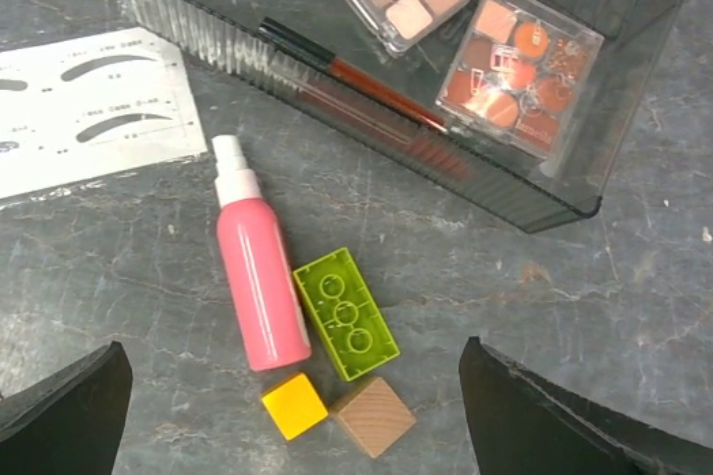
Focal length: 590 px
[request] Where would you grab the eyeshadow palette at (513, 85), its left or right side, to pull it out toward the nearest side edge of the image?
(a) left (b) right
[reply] (b)
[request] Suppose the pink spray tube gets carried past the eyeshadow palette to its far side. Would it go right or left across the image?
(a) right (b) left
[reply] (a)
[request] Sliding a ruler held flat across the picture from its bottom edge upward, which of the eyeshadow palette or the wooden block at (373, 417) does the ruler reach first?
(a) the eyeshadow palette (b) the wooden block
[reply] (b)
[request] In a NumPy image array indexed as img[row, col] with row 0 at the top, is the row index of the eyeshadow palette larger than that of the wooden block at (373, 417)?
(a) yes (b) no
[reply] (b)
